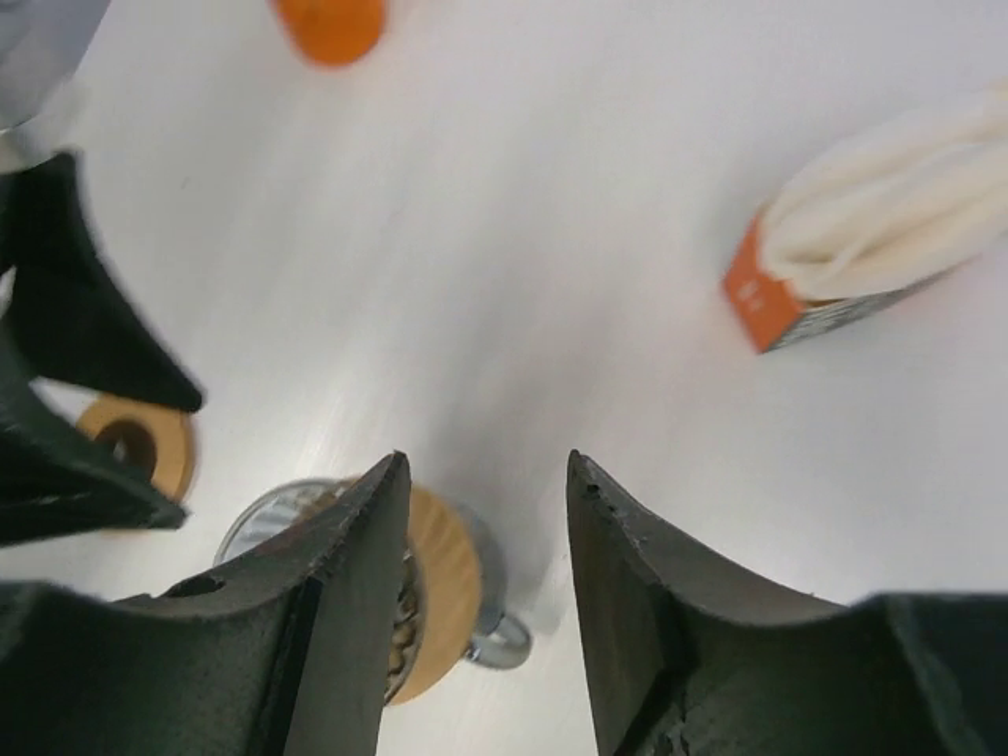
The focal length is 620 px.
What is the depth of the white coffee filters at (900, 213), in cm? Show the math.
Real span: about 6.9 cm
Opposite edges: (867, 133), (926, 275)
Span in pixels = sqrt((926 - 867)^2 + (275 - 133)^2) = 154 px
Distance from the camera = focal length * real span / span in pixels = 620 * 6.9 / 154 = 27.8 cm
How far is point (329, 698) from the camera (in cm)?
7.5
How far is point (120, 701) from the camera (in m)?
0.038
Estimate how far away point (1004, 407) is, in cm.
36.2
